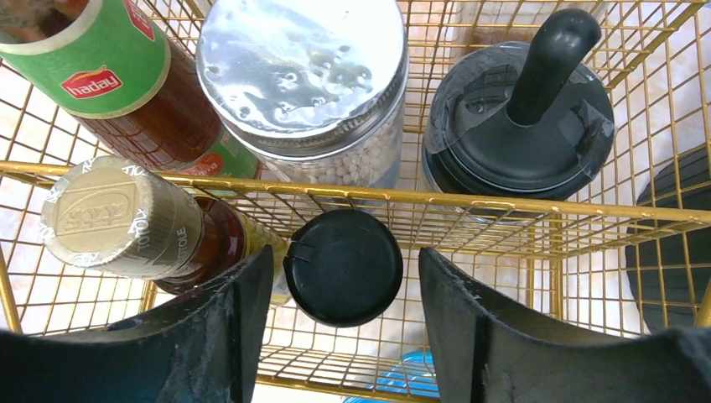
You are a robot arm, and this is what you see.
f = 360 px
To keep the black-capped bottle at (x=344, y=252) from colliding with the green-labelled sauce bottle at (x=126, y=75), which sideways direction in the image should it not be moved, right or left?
left
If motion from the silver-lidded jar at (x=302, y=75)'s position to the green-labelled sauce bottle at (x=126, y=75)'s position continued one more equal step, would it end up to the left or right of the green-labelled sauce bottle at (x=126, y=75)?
left
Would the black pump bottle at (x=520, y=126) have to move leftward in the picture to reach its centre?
yes
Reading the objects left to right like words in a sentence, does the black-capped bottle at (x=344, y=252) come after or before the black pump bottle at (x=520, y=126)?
before
